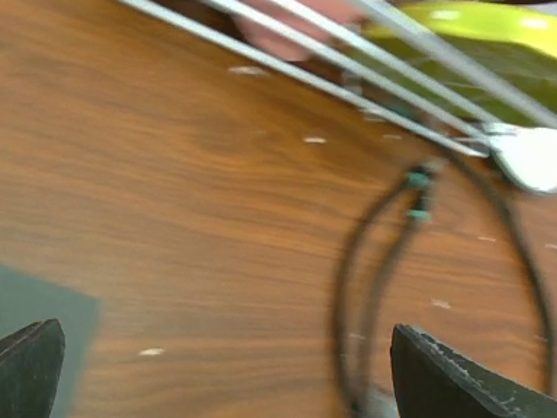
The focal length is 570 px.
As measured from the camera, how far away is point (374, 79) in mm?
425

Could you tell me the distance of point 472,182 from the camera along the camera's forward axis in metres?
0.561

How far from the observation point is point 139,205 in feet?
1.054

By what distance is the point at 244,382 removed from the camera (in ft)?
1.111

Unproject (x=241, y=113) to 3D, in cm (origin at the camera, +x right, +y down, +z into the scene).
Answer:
(-2.5, -6.4, 38.7)

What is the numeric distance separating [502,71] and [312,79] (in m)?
0.127

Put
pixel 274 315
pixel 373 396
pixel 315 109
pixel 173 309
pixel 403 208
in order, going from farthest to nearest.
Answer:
1. pixel 403 208
2. pixel 315 109
3. pixel 373 396
4. pixel 274 315
5. pixel 173 309

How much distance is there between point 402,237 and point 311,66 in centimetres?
15.5

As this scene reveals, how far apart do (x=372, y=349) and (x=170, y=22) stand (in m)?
0.267

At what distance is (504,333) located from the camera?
0.539 metres

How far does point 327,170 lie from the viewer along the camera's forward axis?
16.92 inches

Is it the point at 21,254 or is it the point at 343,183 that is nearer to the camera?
the point at 21,254

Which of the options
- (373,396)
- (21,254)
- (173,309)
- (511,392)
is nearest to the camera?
(511,392)

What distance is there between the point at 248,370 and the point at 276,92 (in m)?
0.197

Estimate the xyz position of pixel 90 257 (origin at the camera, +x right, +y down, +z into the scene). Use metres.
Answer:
(-0.100, 0.026, 0.295)

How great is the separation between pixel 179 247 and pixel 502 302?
1.173 feet

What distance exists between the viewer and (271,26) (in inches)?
14.19

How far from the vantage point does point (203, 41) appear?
1.251 ft

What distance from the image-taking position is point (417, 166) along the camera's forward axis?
50.4 cm

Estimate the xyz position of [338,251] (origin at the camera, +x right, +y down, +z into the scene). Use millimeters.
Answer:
(44, 32, 418)

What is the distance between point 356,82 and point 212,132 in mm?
141

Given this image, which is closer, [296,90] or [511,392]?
[511,392]

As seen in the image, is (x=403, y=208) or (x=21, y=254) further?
(x=403, y=208)
